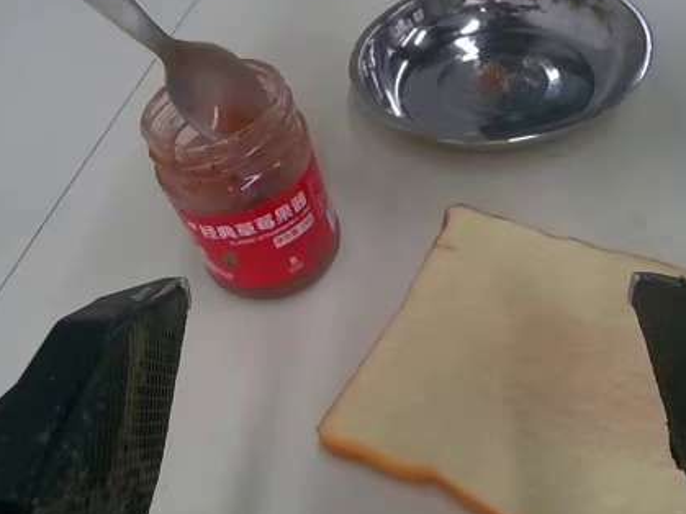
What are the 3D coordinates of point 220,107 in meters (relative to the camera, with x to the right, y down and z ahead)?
(-0.040, -0.049, 0.210)

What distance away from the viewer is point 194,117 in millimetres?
211

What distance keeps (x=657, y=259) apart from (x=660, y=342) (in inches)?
5.94

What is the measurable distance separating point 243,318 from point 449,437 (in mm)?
96

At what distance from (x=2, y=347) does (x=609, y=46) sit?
30.0 centimetres

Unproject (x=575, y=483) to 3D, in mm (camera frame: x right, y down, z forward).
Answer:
(65, 64, 181)

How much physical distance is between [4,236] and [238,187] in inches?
6.79

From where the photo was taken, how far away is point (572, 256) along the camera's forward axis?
0.230 metres

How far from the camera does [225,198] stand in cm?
21.1

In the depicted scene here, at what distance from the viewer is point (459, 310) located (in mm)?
226

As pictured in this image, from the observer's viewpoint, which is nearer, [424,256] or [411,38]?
[424,256]

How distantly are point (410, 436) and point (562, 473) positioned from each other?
0.045m

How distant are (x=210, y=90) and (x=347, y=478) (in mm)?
132

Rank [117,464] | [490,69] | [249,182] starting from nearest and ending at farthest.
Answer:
[117,464] < [249,182] < [490,69]

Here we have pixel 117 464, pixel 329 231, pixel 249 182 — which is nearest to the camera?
pixel 117 464

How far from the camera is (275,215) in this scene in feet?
0.718

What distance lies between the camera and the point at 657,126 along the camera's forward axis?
0.885 ft

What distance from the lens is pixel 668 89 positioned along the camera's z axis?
0.283 meters

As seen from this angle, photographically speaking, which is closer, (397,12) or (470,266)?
(470,266)

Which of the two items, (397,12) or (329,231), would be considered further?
(397,12)

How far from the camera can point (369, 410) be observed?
20.6 centimetres

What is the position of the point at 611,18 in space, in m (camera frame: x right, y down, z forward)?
(0.128, -0.114, 0.301)

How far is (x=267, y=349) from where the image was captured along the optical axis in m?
0.241
